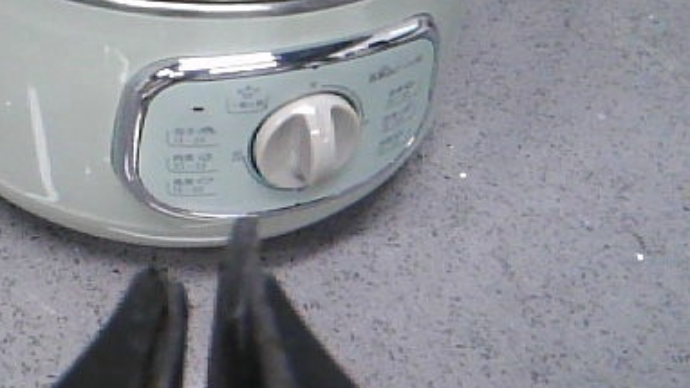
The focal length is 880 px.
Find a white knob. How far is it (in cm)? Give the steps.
Location: (307, 139)
Endpoints: (255, 162), (359, 120)
Apparent size = √((359 - 255)² + (162 - 120)²) = 112 px
Real size ≈ 3.8 cm
Distance = focal length × real size / apparent size = 880 × 3.8 / 112 = 29.9 cm
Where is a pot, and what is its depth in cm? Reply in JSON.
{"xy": [143, 109], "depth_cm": 28.5}
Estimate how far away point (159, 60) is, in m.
0.277
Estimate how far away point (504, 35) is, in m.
0.488
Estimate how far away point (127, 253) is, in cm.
36.7
